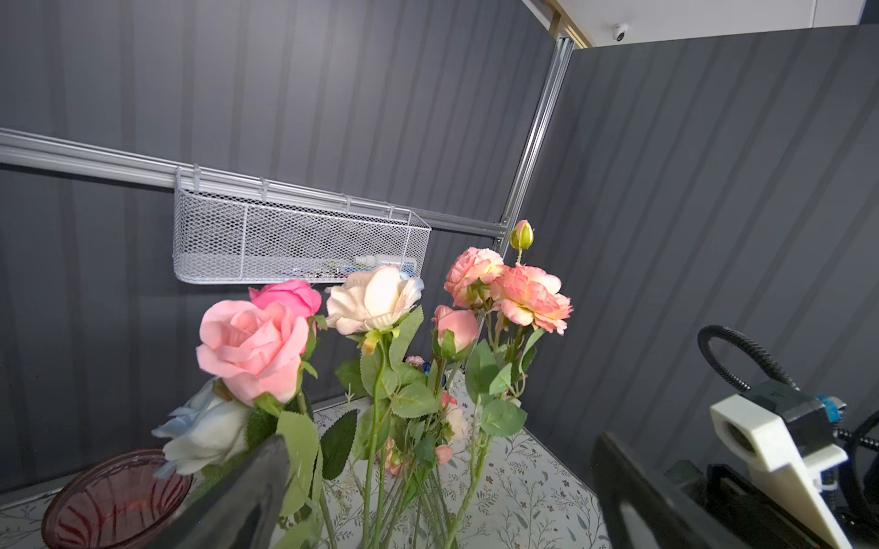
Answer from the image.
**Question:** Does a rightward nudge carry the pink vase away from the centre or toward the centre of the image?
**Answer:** toward the centre

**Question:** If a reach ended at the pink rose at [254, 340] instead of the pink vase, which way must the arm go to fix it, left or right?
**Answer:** left

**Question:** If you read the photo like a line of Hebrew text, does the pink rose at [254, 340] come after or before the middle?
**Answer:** after

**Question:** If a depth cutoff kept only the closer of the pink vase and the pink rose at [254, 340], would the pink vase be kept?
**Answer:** no

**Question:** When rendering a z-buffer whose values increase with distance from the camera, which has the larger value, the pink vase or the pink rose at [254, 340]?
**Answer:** the pink vase

